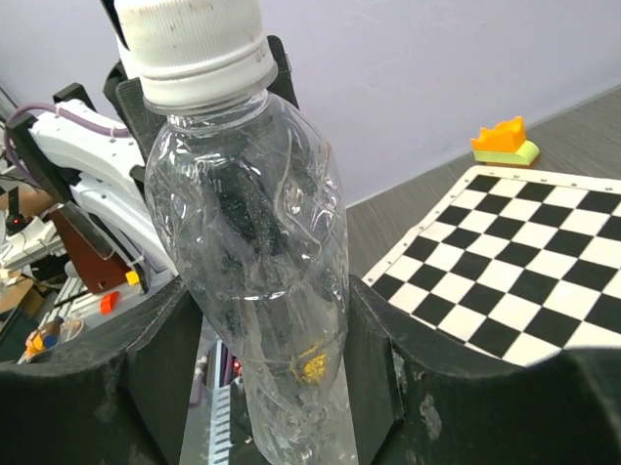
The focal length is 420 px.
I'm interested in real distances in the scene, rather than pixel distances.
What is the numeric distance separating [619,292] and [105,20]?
0.715 metres

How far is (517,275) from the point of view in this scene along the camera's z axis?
48.1 cm

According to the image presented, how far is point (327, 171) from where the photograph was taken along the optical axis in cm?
12.2

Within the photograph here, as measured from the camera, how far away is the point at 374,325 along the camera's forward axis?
98 millimetres

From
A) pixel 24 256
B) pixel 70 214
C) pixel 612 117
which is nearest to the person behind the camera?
pixel 612 117

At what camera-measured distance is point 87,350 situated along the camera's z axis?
7.5cm

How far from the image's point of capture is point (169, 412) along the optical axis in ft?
0.344

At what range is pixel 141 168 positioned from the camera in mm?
349

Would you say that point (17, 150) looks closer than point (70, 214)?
Yes

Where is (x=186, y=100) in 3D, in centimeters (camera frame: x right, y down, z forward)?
(-2.8, -3.0, 9.4)

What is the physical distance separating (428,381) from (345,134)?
70.0cm

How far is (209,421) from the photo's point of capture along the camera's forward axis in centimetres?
49.4

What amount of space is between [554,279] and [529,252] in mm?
48

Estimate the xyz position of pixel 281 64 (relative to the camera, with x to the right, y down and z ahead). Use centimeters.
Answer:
(-1.3, -7.5, 18.8)

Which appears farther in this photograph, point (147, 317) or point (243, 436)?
point (243, 436)

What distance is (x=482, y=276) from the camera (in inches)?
19.69

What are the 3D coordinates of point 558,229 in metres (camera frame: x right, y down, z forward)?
(0.286, -0.004, 0.508)

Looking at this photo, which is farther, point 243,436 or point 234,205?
point 243,436

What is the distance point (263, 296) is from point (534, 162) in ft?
1.989

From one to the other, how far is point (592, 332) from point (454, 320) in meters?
0.121

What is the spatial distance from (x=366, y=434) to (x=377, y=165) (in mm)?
697

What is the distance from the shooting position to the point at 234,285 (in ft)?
0.388

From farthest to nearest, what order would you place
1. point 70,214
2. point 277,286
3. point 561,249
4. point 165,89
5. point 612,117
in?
point 70,214
point 612,117
point 561,249
point 277,286
point 165,89
